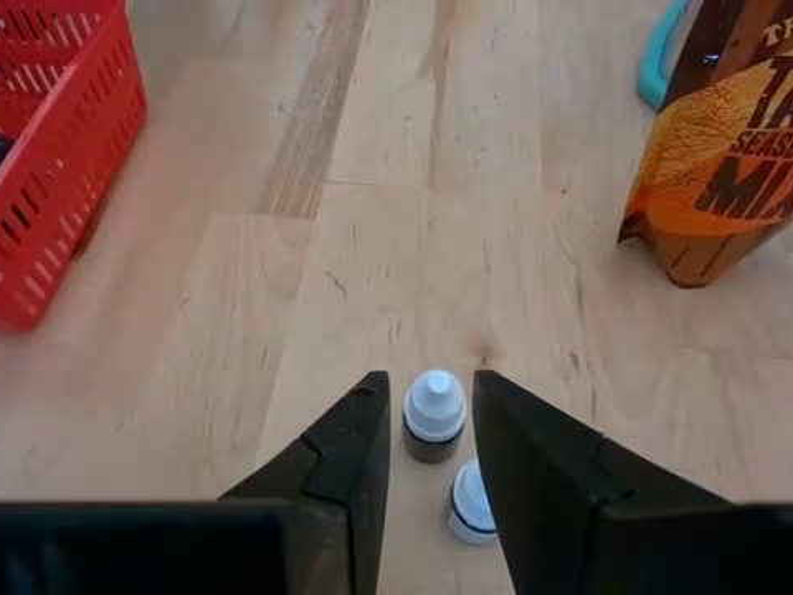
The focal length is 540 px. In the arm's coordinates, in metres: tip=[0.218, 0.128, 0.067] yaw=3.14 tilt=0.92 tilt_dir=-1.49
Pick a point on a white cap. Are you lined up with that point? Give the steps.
White cap: at (435, 402)
Where the gripper would land, going straight down: (434, 465)
Offset right in the picture ≈ 0.001 m
Offset up in the picture ≈ 0.010 m
Picture right, in the arm's axes = (cos(yaw), sin(yaw)) = (cos(3.14), sin(3.14)) = (-1.000, 0.002)
Picture up, in the arm's axes = (-sin(yaw), cos(yaw)) = (-0.002, -1.000)
Move = offset right × picture right + offset up × picture up = 0.001 × (-1.000, 0.002) + 0.010 × (-0.002, -1.000) = (-0.001, -0.010) m
Goal = tip + move = (0.218, 0.128) + (-0.001, -0.010) = (0.217, 0.118) m
Length of the move = √((-0.001)² + (-0.010)²) = 0.010 m
Lined up (within 0.02 m)? 0.010 < 0.02, so yes
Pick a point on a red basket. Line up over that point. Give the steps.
Red basket: at (17, 66)
Where the gripper would land, going straight down: (434, 465)
Offset right in the picture ≈ -0.190 m
Offset up in the picture ≈ 0.189 m
Picture right, in the arm's axes = (cos(yaw), sin(yaw)) = (cos(3.14), sin(3.14)) = (-1.000, 0.002)
Picture up, in the arm's axes = (-sin(yaw), cos(yaw)) = (-0.002, -1.000)
Move = offset right × picture right + offset up × picture up = -0.190 × (-1.000, 0.002) + 0.189 × (-0.002, -1.000) = (0.190, -0.189) m
Goal = tip + move = (0.218, 0.128) + (0.190, -0.189) = (0.408, -0.061) m
Length of the move = √(0.190² + (-0.189)²) = 0.268 m
Lined up to begin with (within 0.02 m)? 0.268 ≥ 0.02, so no
